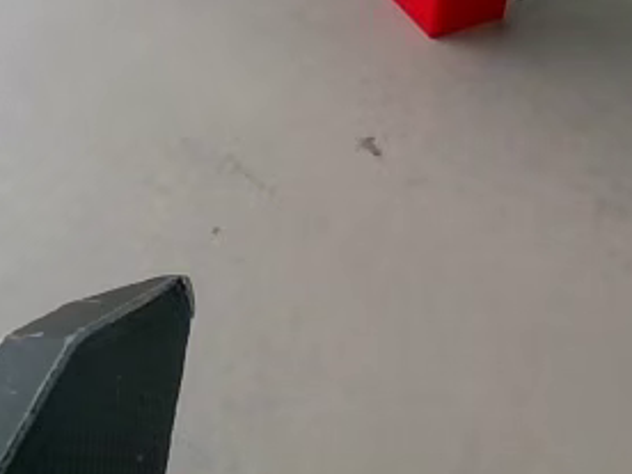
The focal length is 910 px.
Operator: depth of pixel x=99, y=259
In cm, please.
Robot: The camera is 22.1 cm from pixel x=99, y=259.
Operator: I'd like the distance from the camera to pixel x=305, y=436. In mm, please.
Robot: The depth is 189 mm.
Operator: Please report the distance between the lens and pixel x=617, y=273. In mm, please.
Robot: 221 mm.
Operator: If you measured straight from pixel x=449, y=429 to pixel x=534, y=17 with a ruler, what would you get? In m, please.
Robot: I'd say 0.161 m.
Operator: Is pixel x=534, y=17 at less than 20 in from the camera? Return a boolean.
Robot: True
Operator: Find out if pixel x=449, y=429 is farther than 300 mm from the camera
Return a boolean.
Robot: False
